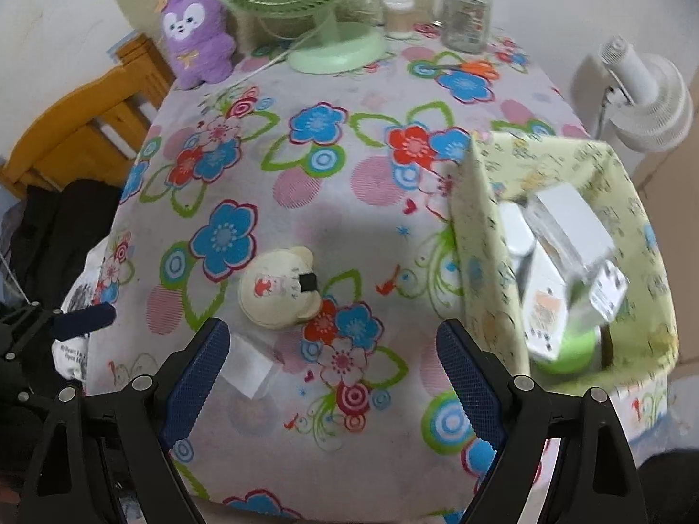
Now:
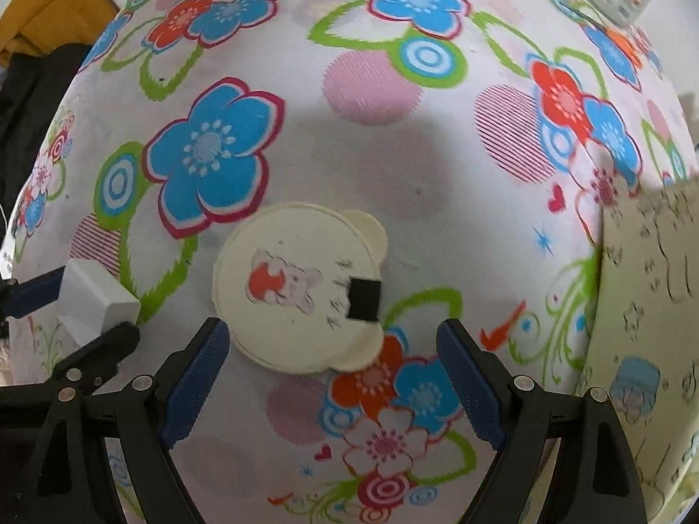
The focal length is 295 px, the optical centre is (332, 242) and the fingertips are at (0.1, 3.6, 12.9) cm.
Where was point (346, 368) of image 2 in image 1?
[305, 316]
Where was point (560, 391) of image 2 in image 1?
[453, 311]
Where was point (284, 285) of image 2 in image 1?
[271, 285]
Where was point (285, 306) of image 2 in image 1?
[273, 295]
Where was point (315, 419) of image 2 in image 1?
[299, 353]
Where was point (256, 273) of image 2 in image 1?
[257, 284]
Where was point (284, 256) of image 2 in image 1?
[268, 273]
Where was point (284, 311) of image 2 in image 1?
[272, 297]
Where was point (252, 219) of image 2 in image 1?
[252, 263]
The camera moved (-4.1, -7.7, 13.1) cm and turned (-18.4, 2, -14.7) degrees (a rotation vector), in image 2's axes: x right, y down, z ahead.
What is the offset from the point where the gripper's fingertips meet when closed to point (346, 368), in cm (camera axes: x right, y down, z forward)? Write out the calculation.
In image 1: (305, 316)
Lens distortion: small
With the camera's turn undone = (305, 316) rotated by (18.4, -2, 14.7) degrees = (290, 210)
Disparity in y = 210 − 368 = -158 px
Pixels from centre = 210 − 242 = -32 px
Depth = (focal length × move down − pixels from centre × move ahead) ÷ disparity = (295 × (-7.7) − (-32) × 13.1) ÷ (-158) = (-2271.5 − (-419.2)) ÷ (-158) = -1852.3 ÷ (-158) = 11.7 cm
Right of the camera ≈ 0.6 cm
Down from the camera ≈ 5.3 cm
Offset = (right, down, depth) − fingertips = (0.6, 5.3, 11.7) − (0.1, 3.6, 12.9) = (0.5, 1.7, -1.2) cm
Is that point where the fingertips would close? maybe
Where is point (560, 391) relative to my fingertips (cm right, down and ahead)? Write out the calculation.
In image 1: (453, 311)
Lens distortion: too large to triangulate
Estimated depth ≈ 11.0 cm
Right of the camera ≈ 12.7 cm
Down from the camera ≈ 8.3 cm
Offset = (right, down, depth) − fingertips = (12.7, 8.3, 11.0) − (0.1, 3.6, 12.9) = (12.6, 4.7, -1.9) cm
Is that point where the fingertips would close? no
